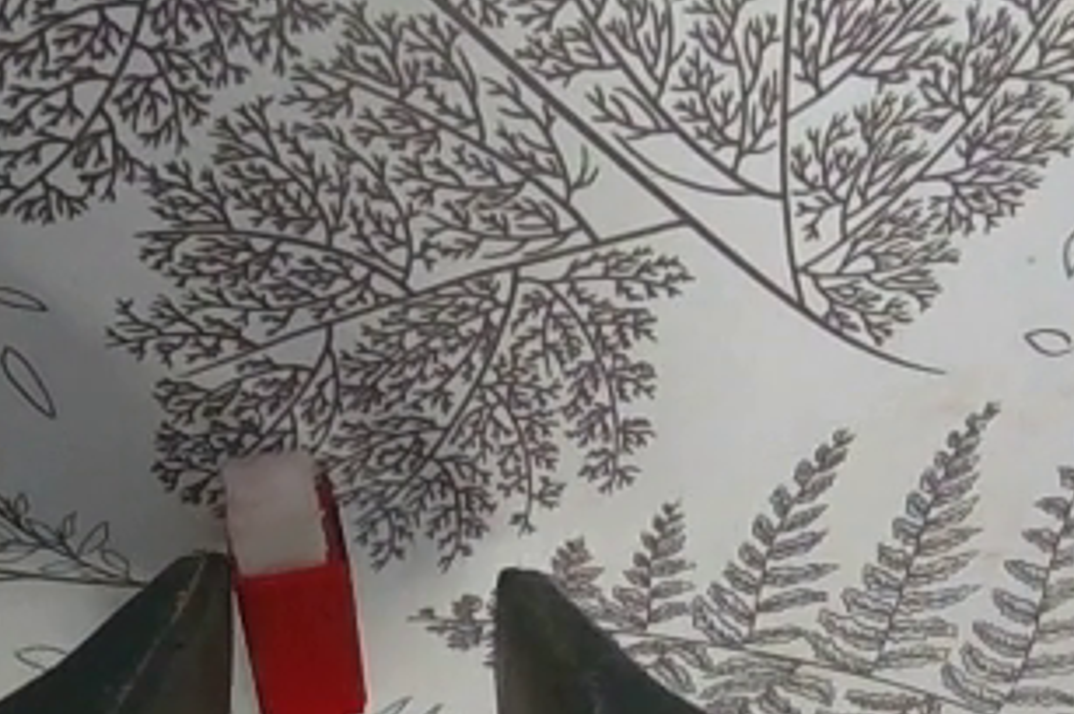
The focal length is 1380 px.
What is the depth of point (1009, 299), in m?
0.149
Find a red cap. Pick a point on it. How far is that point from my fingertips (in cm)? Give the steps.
Where the fingertips would meet: at (358, 599), depth ≈ 14.9 cm
Red cap: at (302, 614), depth ≈ 14.5 cm
Forward = object depth − fingertip depth = 14.5 − 14.9 = -0.4 cm
Right of the fingertips ≈ -0.6 cm
Down from the fingertips ≈ 0.1 cm
Straight-line distance = √(forward² + right² + down²) = √((-0.4)² + (-0.6)² + 0.1²) = 0.7 cm
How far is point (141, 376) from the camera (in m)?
0.138
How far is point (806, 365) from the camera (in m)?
0.150
